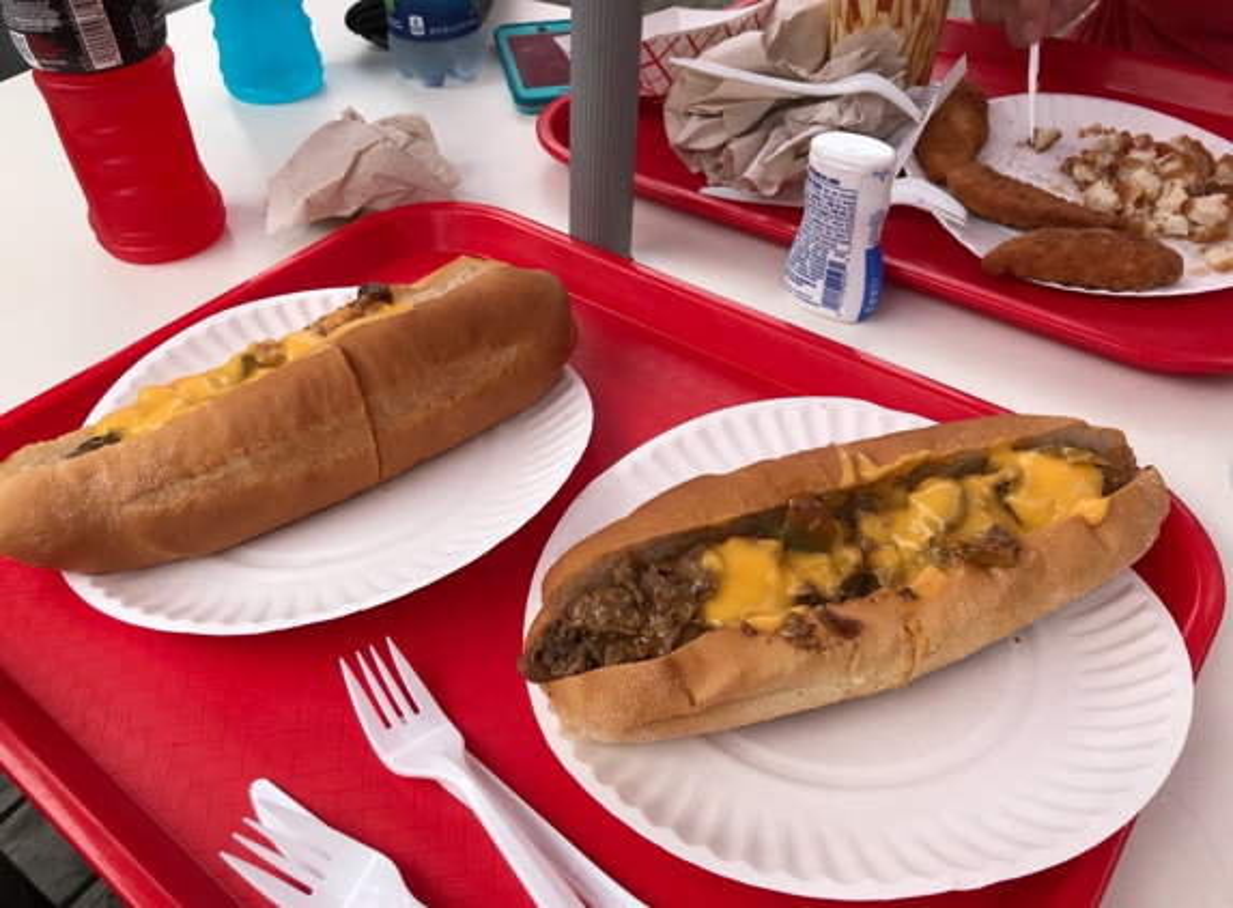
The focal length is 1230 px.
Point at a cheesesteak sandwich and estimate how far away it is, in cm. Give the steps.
Position in the image: (835, 571)
Edges: (519, 668), (1158, 474)
Apparent size = √((1158 − 519)² + (668 − 474)²) = 668 px
Real size ≈ 23.9 cm
Depth = focal length × real size / apparent size = 1230 × 23.9 / 668 = 44.0 cm
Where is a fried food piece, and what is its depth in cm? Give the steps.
Position in the image: (1025, 203)
Edges: (947, 181), (1143, 231)
Apparent size = √((1143 − 947)² + (231 − 181)²) = 202 px
Real size ≈ 10.7 cm
Depth = focal length × real size / apparent size = 1230 × 10.7 / 202 = 65.2 cm
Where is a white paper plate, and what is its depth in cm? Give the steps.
Position in the image: (909, 747)
Edges: (528, 625), (1167, 773)
Apparent size = √((1167 − 528)² + (773 − 625)²) = 656 px
Real size ≈ 21.7 cm
Depth = focal length × real size / apparent size = 1230 × 21.7 / 656 = 40.7 cm
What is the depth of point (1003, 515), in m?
0.46
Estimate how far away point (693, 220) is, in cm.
68.3
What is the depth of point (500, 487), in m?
0.49
